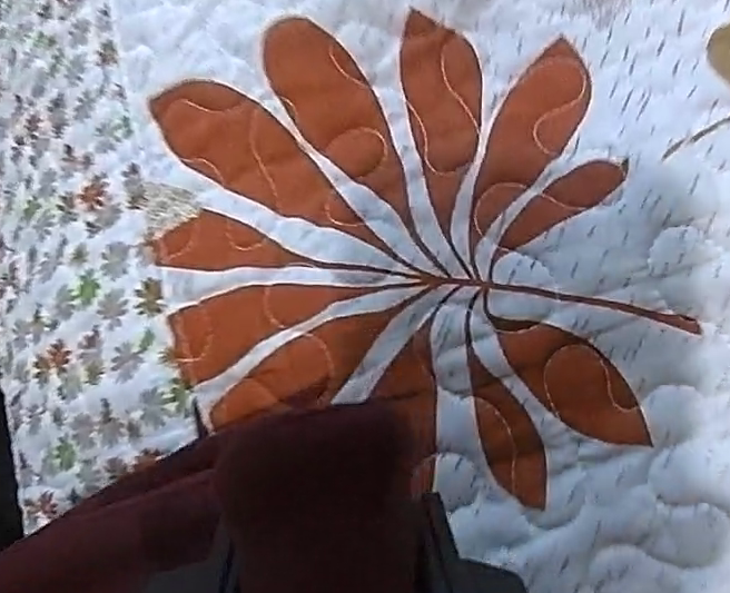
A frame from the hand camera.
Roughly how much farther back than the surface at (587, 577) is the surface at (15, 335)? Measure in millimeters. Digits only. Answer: 75
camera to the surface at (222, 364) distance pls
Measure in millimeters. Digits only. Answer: 207
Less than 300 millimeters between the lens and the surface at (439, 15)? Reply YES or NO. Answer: YES
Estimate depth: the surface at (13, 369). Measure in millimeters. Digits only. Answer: 243
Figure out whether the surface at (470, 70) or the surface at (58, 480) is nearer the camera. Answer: surface at (470, 70)
